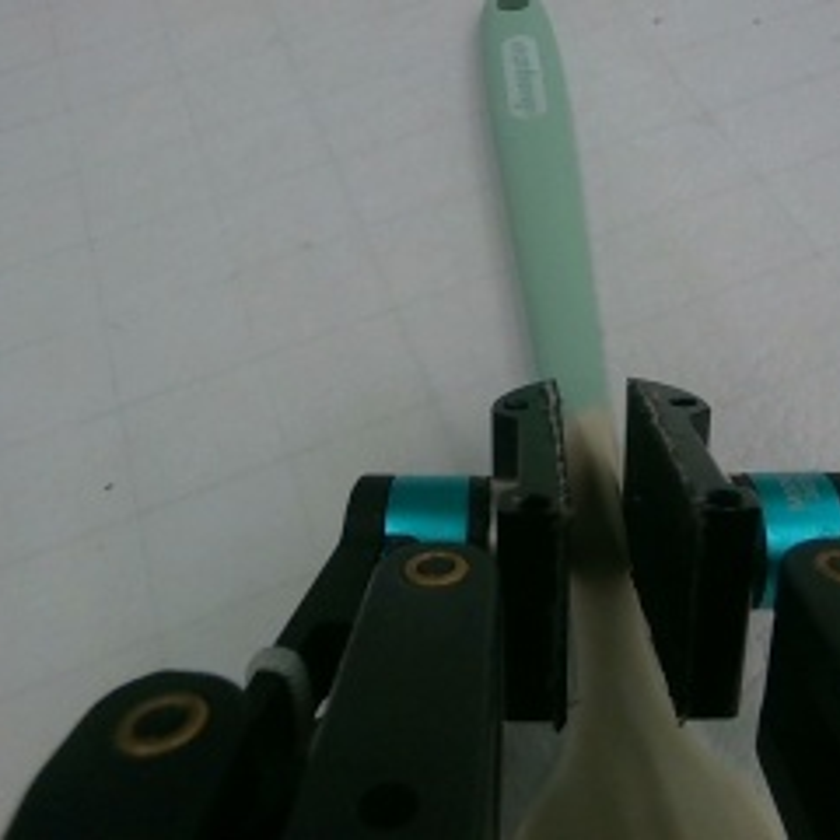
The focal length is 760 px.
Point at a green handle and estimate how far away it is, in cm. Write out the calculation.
Pixel: (554, 225)
Endpoints: (506, 212), (582, 200)
Size in the image = sqrt((582 - 506)^2 + (212 - 200)^2) = 77 px
Physical size: about 1.4 cm
Depth = focal length * physical size / size in the image = 760 * 1.4 / 77 = 13.8 cm
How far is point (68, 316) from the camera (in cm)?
13.3
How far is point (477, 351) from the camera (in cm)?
12.5
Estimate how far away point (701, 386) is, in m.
0.120
